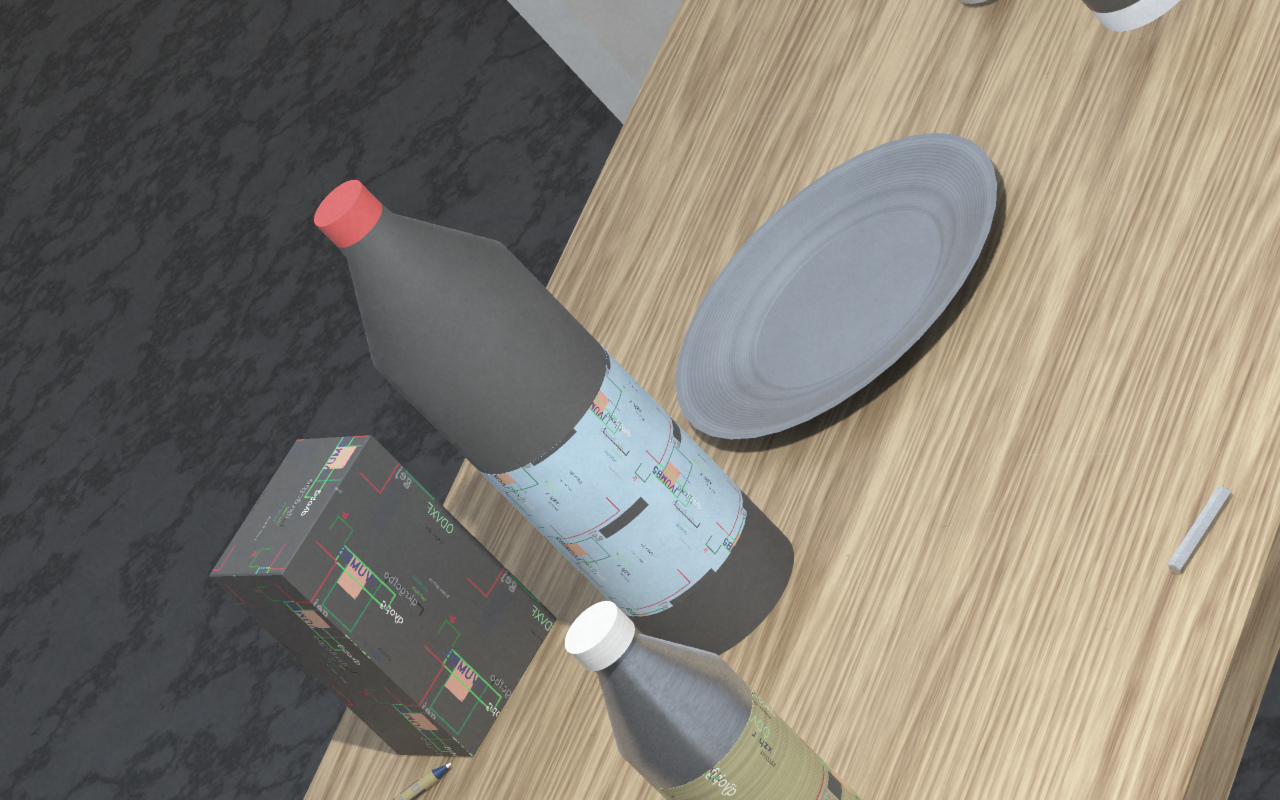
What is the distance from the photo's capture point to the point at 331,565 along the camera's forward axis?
260.3cm

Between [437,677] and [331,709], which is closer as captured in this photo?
[437,677]

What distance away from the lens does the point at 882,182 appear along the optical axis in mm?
2759

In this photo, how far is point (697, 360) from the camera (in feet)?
9.035

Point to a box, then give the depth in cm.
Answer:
(384, 596), 262.4 cm

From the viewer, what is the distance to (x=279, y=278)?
534.0 centimetres

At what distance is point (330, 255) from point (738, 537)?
109.48 inches

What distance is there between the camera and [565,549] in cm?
254.1

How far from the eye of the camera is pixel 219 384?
5.263 meters

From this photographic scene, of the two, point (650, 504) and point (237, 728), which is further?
point (237, 728)

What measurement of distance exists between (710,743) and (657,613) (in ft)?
0.929

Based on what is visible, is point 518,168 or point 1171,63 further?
point 518,168

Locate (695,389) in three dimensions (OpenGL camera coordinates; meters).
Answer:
(0.030, 0.006, -2.733)

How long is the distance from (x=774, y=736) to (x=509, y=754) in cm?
36.2

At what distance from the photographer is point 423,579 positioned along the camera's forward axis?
2.640 meters

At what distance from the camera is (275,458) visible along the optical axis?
506.6 centimetres

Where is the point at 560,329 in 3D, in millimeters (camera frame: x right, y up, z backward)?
(-39, 35, -2488)

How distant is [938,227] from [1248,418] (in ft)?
1.116
